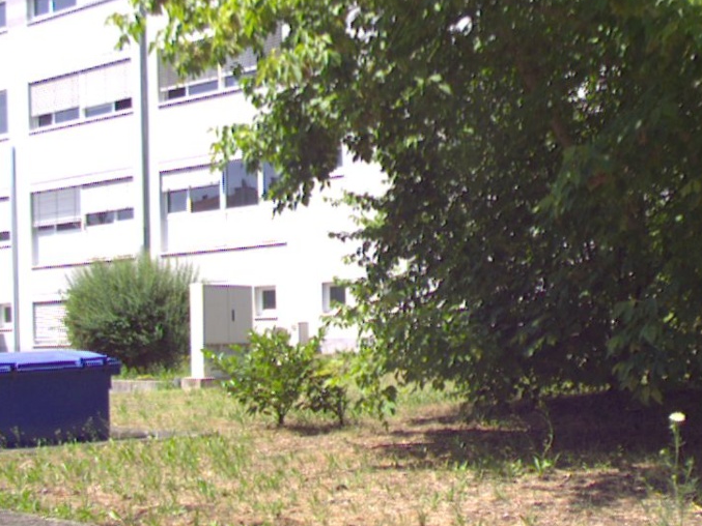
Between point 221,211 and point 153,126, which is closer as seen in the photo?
point 153,126

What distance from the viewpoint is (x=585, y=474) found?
4844 mm

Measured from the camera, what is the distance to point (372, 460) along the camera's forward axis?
19.6ft

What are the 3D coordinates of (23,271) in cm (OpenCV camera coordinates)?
(-934, 28, 2997)

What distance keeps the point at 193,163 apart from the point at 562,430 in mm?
20164

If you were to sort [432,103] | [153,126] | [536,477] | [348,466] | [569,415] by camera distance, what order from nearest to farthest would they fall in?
[536,477]
[348,466]
[432,103]
[569,415]
[153,126]

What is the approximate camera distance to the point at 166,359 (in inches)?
808

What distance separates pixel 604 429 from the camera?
278 inches

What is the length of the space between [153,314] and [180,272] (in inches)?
54.0

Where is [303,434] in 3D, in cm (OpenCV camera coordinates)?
(-34, 124, 755)

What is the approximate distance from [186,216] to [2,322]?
7.97 meters

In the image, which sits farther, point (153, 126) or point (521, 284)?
point (153, 126)

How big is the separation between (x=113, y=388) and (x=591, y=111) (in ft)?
14.0

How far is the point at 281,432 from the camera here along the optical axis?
7736 millimetres

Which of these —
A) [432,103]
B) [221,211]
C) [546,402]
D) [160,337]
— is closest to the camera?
[432,103]

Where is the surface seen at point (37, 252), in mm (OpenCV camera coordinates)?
(-8905, -264, 29920)

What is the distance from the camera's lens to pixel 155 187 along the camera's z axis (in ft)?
88.3

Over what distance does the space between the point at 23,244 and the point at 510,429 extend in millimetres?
25249

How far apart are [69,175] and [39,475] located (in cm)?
2480

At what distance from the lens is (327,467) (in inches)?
220

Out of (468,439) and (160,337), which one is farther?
(160,337)

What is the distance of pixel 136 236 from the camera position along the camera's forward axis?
2726 cm

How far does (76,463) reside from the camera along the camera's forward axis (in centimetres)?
617
